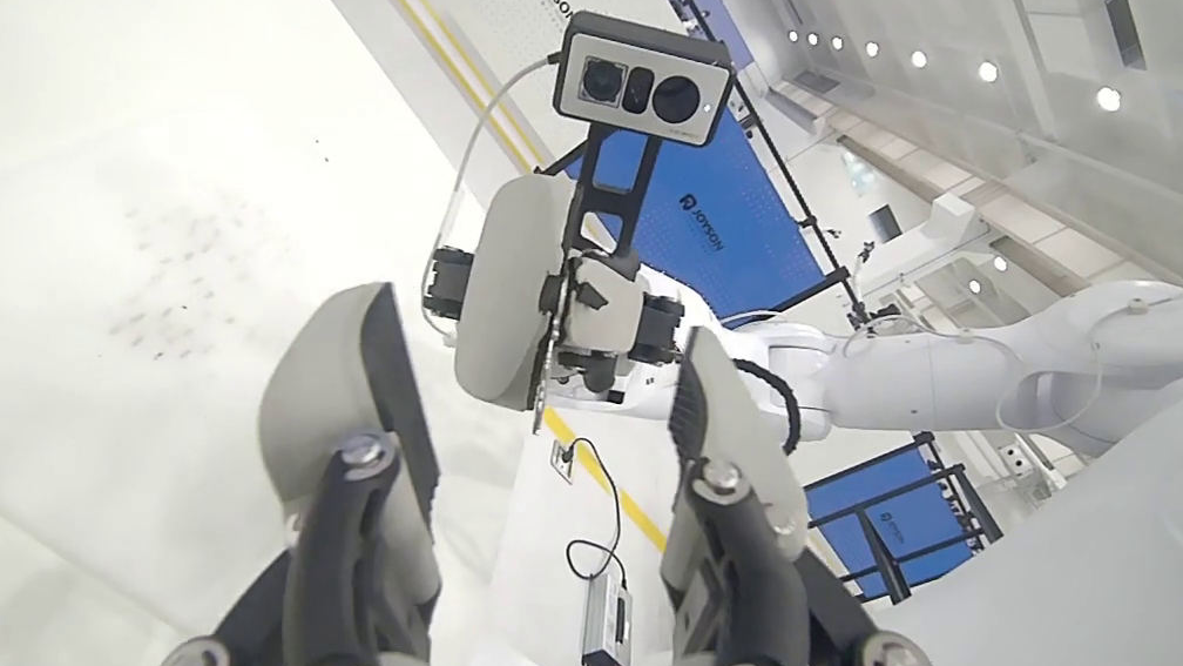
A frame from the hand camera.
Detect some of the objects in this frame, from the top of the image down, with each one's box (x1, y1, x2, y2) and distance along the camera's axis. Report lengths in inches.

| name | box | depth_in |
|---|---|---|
| blue partition panel | [597, 113, 823, 316] | 123.3 |
| blue partition panel | [806, 444, 971, 597] | 111.3 |

